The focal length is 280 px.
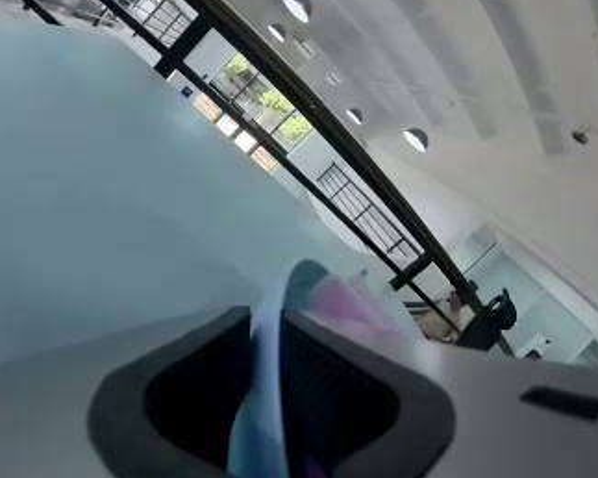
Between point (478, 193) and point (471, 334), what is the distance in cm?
459.8

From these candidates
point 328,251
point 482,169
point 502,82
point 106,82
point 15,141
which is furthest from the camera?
point 482,169

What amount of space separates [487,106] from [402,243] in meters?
3.014

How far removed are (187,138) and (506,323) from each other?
1820 millimetres

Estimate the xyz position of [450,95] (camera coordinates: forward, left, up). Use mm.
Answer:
(4587, -2965, 2566)

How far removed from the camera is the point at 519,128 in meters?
4.008

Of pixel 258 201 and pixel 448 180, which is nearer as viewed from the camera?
pixel 258 201

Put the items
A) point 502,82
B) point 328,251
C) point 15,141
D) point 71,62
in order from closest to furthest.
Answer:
point 15,141
point 71,62
point 328,251
point 502,82

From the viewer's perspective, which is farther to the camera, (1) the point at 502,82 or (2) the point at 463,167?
(2) the point at 463,167

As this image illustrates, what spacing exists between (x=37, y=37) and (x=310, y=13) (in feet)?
13.870

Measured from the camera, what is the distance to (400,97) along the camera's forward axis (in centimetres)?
556.3

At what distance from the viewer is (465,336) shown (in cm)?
135.3

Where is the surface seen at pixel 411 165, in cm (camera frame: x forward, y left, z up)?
(613.5, -262.2, 159.4)

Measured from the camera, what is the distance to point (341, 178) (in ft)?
24.746

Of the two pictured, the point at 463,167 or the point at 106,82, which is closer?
the point at 106,82

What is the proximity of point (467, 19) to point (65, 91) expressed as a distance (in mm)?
4654

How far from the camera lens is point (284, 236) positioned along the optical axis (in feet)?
1.646

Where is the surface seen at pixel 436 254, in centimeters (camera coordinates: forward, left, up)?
(132.0, -65.5, -9.1)

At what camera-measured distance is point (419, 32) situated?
12.207ft

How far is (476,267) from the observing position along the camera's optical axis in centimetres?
554.3

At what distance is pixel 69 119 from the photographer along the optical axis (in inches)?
7.82

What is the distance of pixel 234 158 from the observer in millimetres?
579

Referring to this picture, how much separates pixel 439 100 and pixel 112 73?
237.91 inches
